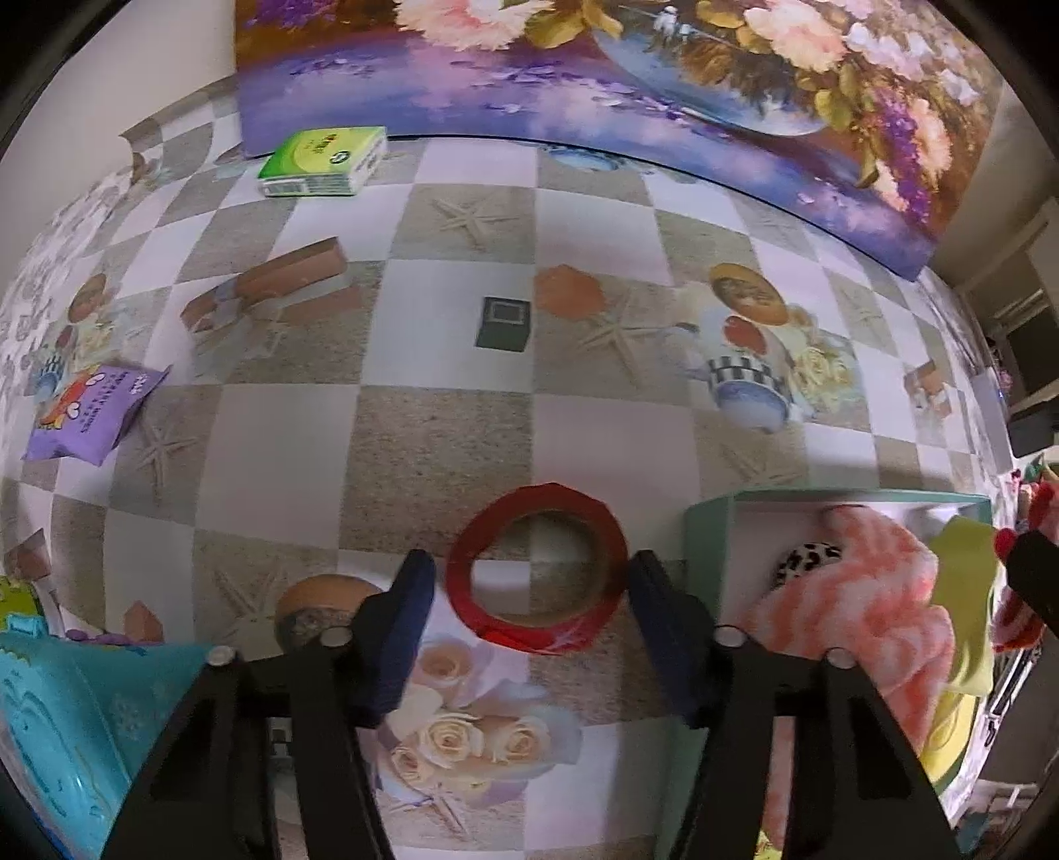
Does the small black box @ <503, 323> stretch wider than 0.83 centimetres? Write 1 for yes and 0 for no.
1
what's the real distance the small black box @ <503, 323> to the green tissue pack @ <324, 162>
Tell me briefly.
About 13.9 centimetres apart.
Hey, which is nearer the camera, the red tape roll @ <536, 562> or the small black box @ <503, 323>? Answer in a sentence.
The red tape roll is in front.
